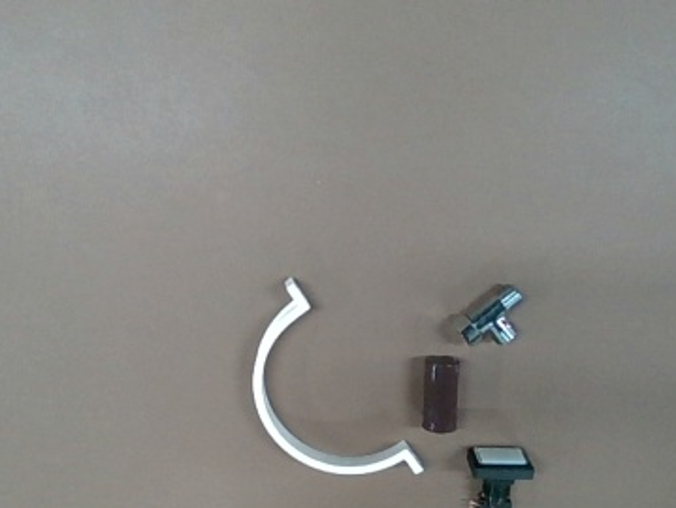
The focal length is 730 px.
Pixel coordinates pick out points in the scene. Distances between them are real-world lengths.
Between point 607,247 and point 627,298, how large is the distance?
0.156ft

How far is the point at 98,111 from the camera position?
59.6cm

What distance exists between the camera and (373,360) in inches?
24.73

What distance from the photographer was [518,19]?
0.60 meters

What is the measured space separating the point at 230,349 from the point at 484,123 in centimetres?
28.1

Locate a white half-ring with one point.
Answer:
(279, 435)

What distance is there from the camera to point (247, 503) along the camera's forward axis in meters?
0.64

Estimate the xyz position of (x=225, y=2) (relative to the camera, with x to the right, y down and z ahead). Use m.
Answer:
(-0.090, -0.198, 0.592)

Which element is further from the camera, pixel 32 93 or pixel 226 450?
pixel 226 450

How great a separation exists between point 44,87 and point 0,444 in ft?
1.04

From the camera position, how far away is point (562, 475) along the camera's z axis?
64.7 cm

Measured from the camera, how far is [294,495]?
2.095ft

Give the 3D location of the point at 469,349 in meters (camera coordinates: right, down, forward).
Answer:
(0.112, 0.082, 0.630)

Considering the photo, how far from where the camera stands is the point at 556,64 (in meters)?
0.61

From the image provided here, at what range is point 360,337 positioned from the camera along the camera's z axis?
24.63 inches

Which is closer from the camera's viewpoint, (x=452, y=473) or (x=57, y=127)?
(x=57, y=127)

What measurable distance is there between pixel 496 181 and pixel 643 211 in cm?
12.4
